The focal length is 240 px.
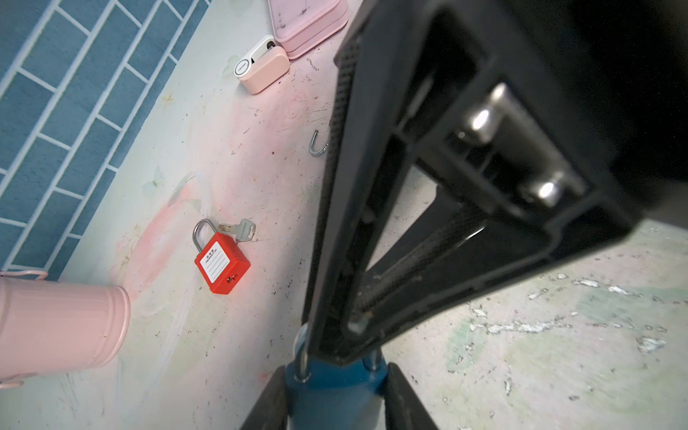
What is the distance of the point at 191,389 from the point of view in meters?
0.235

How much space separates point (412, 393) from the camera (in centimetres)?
7.5

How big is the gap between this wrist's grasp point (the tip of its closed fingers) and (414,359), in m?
0.098

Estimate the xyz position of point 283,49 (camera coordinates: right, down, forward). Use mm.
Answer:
(-61, -206, 286)

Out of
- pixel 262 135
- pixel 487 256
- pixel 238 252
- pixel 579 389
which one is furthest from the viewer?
pixel 262 135

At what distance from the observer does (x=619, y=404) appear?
127 millimetres

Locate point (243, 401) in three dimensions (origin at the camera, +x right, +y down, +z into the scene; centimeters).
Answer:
(-7.9, 13.5, 21.0)

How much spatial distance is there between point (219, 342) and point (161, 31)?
50.6 centimetres

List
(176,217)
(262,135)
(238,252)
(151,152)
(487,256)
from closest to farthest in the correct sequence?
(487,256), (238,252), (262,135), (176,217), (151,152)

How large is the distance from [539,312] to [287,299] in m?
0.184

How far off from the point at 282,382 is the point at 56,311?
1.012ft

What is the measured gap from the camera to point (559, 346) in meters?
0.142

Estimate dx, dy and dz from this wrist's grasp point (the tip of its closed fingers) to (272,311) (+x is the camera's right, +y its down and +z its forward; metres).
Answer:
(-0.056, 0.015, 0.128)

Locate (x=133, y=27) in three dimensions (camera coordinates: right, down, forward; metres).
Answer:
(-0.325, -0.316, 0.392)

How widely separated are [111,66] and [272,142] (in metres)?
0.338

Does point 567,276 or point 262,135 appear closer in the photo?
point 567,276

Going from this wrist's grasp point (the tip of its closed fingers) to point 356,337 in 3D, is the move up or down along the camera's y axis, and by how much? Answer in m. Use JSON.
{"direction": "up", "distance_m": 0.023}

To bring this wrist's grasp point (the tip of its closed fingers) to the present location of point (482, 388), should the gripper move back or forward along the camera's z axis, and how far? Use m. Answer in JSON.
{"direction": "forward", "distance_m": 0.056}

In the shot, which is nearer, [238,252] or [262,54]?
[238,252]

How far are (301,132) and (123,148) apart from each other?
381mm

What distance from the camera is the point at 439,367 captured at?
162mm

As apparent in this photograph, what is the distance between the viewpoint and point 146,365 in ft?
0.876

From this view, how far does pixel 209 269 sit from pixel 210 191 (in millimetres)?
107

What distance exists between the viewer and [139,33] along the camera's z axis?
1.309 feet

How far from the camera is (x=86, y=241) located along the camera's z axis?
389mm

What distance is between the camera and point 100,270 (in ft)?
1.152

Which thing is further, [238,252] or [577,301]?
[238,252]
